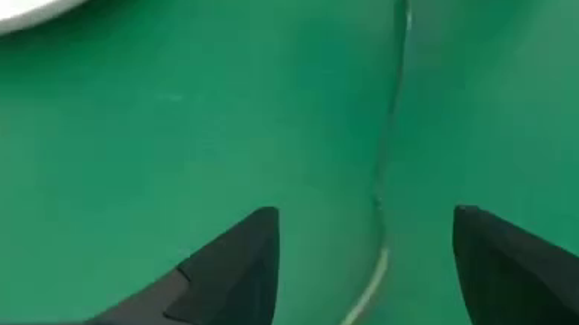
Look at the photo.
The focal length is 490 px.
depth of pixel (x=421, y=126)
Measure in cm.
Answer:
Approx. 22.3 centimeters
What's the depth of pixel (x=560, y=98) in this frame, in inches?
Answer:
Approx. 9.0 inches
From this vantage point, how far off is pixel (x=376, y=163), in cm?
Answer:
Approx. 21.6 centimeters
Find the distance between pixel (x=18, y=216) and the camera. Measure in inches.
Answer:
Approx. 8.2 inches
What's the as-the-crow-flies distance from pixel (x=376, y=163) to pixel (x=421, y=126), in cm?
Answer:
Approx. 3.0 centimeters
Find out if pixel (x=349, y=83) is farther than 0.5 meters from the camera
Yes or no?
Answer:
No
